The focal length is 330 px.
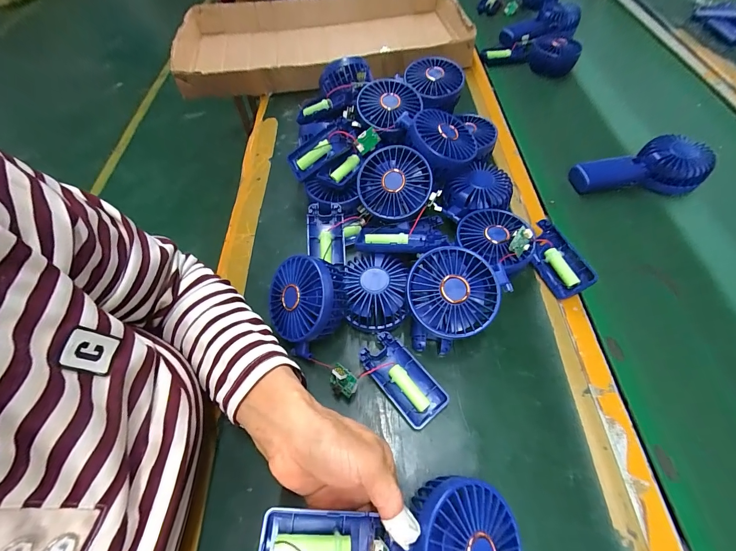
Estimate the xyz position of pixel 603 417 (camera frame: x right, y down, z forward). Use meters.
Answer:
(0.222, 0.134, 0.309)

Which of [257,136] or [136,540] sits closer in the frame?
[136,540]

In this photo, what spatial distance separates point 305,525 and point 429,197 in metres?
0.322

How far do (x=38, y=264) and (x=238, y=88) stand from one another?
0.574 metres

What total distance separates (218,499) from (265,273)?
23.1 cm

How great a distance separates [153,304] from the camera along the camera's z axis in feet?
0.912

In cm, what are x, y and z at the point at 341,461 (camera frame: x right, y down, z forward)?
(-1.6, 11.6, 20.4)

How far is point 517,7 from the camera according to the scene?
0.816m

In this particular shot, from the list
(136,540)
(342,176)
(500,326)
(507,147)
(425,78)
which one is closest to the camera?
(136,540)

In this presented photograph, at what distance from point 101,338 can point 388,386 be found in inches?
9.05

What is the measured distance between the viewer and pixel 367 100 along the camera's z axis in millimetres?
451

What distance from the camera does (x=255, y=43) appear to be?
77.8 cm

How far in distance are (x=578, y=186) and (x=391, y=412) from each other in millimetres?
413

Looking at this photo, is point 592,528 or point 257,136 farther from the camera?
point 257,136

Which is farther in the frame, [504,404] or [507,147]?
[507,147]

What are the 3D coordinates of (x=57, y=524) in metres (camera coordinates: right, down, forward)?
(-0.156, 0.125, 0.165)

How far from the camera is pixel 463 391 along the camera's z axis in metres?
0.328

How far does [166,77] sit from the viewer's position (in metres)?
2.233

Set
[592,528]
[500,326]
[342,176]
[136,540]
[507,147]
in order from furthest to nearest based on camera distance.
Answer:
[507,147] → [342,176] → [500,326] → [592,528] → [136,540]

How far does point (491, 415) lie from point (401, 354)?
103 mm

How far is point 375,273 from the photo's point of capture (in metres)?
0.353

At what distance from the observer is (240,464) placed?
298 mm

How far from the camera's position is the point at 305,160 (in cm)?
43.0
